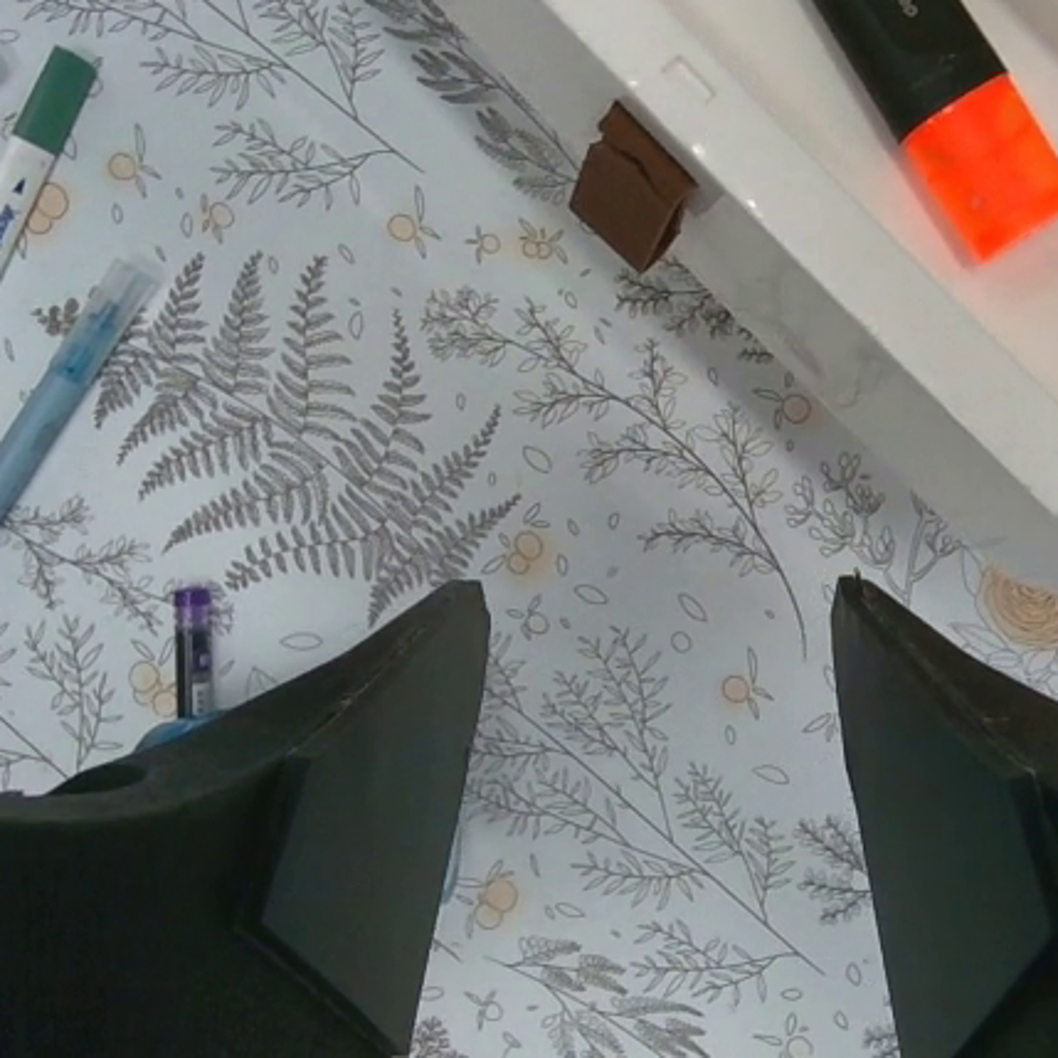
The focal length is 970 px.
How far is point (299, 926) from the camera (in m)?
0.07
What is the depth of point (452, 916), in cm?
30.0
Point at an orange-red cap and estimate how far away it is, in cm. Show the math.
Location: (987, 159)
Edges: (950, 103), (1030, 234)
Span in the image = √((1030 − 950)² + (234 − 103)²) = 153 px
True span ≈ 3.2 cm
Distance = focal length × true span / span in the image = 970 × 3.2 / 153 = 20.3 cm
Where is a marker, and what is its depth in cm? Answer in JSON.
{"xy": [43, 127], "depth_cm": 28.8}
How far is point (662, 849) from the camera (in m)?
0.30
